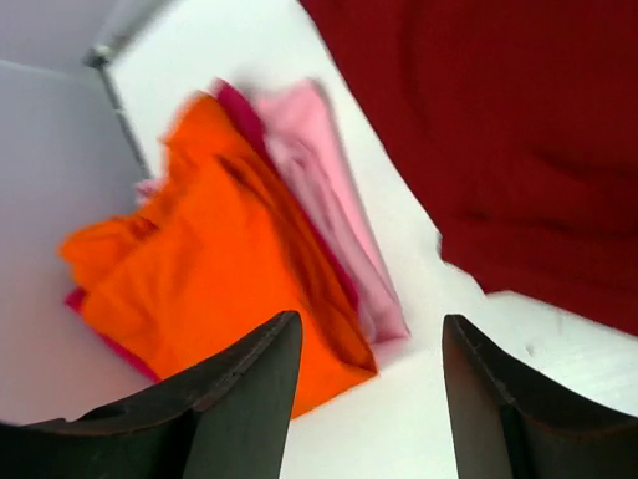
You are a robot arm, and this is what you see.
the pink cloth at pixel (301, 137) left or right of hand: left
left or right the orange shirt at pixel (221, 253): left
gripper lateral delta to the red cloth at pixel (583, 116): 116mm to the right
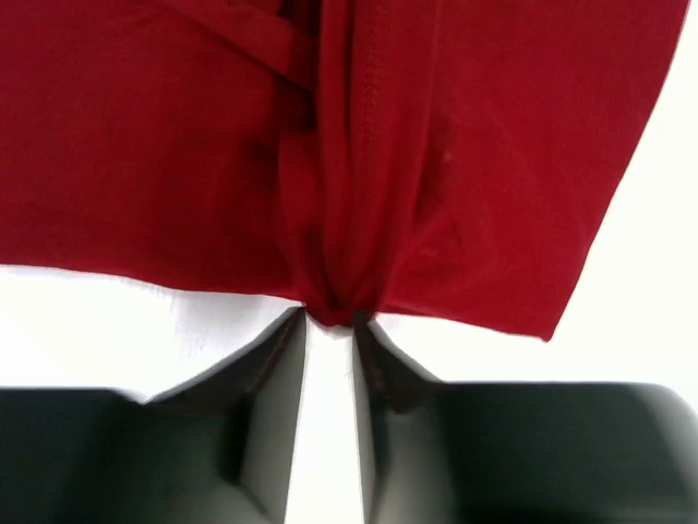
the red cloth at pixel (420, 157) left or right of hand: right
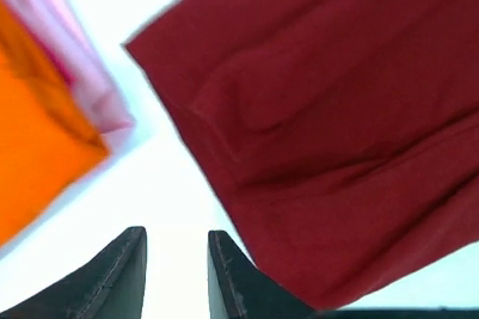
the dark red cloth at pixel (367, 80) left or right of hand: right
